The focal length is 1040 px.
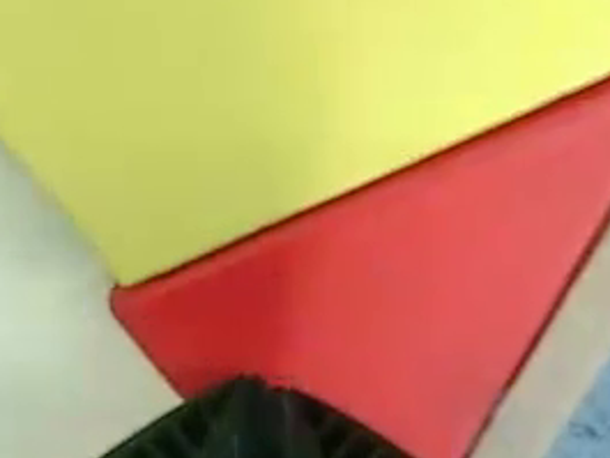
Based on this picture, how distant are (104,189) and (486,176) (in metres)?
0.040

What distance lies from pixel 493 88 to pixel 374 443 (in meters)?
0.040

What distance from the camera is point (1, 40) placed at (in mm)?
99

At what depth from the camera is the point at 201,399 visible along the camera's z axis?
0.117 m

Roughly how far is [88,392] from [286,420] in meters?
0.031

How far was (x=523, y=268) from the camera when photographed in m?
0.116

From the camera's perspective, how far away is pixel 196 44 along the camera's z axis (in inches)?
3.91

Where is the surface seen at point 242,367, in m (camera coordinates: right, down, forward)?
(-0.007, 0.017, 0.124)

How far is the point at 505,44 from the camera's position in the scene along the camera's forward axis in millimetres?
100

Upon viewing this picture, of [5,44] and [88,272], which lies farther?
[88,272]

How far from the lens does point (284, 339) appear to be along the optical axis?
0.122m

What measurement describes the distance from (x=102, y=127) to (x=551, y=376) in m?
0.062

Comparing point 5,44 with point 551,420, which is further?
point 551,420

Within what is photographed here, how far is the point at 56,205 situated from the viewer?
0.390ft

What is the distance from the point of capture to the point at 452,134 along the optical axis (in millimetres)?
106

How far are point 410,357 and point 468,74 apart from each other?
0.038 meters

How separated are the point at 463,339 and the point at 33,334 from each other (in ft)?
0.175

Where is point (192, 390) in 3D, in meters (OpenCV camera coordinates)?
(-0.014, 0.020, 0.127)

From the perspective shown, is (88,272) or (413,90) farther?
(88,272)

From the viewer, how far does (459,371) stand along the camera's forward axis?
125mm

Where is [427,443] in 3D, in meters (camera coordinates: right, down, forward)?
(0.016, 0.027, 0.133)
